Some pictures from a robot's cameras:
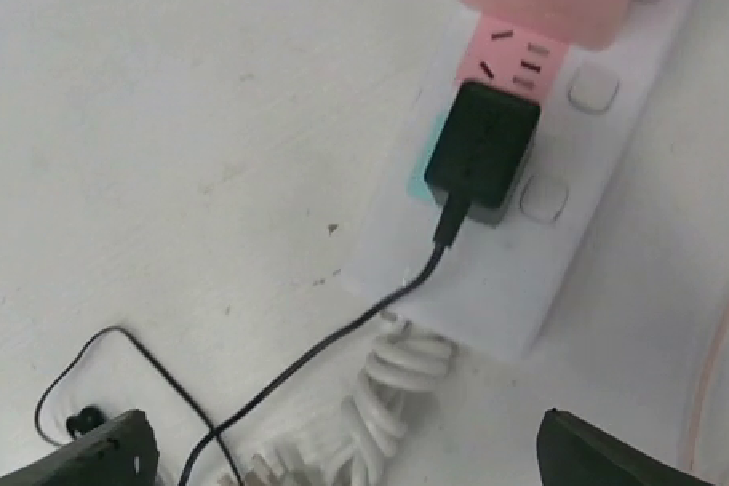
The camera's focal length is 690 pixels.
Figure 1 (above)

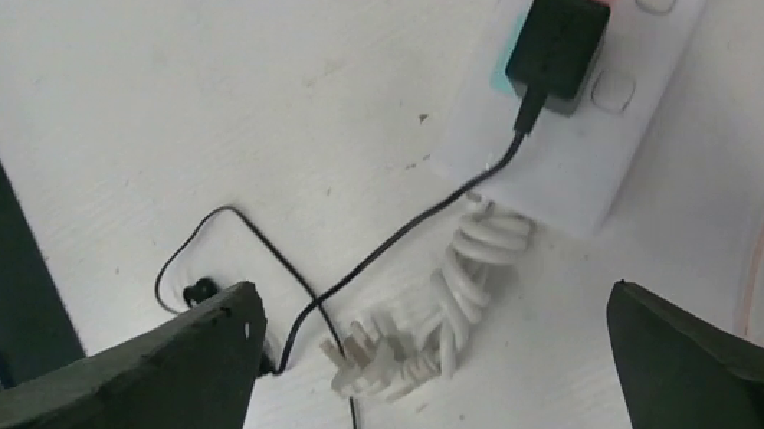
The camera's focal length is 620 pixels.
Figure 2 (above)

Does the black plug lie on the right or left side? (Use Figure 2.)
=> Right.
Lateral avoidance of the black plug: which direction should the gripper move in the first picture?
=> Left.
